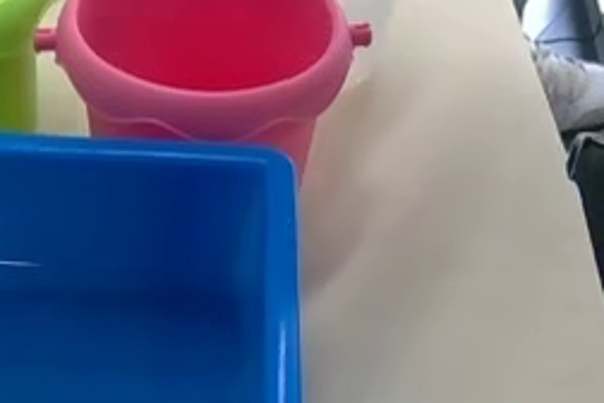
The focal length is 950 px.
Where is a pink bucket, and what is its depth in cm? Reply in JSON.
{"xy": [188, 41], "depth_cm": 41.4}
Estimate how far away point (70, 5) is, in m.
0.354
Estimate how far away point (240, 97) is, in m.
0.326
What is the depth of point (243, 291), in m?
0.338
